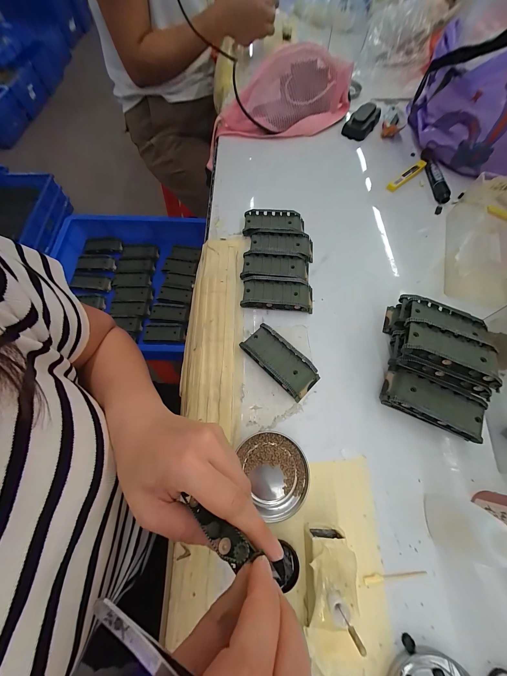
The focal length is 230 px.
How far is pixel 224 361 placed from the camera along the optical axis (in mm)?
287

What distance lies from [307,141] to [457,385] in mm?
551

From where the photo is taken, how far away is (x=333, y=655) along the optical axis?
0.564 ft

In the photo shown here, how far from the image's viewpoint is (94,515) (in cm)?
18.0

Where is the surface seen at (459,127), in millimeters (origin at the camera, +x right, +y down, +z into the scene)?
(358, -366, 408)

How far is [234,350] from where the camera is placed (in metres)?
0.30

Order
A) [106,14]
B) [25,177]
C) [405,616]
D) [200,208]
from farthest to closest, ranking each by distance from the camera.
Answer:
[25,177] → [200,208] → [106,14] → [405,616]

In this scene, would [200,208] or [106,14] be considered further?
[200,208]

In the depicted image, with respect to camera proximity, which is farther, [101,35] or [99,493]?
[101,35]

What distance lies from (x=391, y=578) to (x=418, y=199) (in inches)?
21.26

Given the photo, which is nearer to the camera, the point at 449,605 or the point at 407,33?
the point at 449,605

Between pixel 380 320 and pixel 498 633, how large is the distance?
1.011 feet

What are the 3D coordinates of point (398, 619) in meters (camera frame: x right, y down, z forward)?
(0.127, 0.247, 0.206)

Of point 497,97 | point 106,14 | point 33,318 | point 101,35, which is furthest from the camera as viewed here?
point 101,35

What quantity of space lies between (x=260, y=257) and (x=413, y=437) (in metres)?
0.30

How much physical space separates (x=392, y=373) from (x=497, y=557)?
158mm

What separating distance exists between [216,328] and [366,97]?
71.5 centimetres

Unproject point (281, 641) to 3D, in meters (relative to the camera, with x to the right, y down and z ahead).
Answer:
(0.012, 0.129, 0.100)

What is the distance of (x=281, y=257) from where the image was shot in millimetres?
347

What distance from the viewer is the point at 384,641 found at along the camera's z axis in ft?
0.65

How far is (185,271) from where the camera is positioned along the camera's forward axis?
0.63 meters

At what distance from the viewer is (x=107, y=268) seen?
63.1 cm

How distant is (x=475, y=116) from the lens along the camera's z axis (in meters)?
0.39
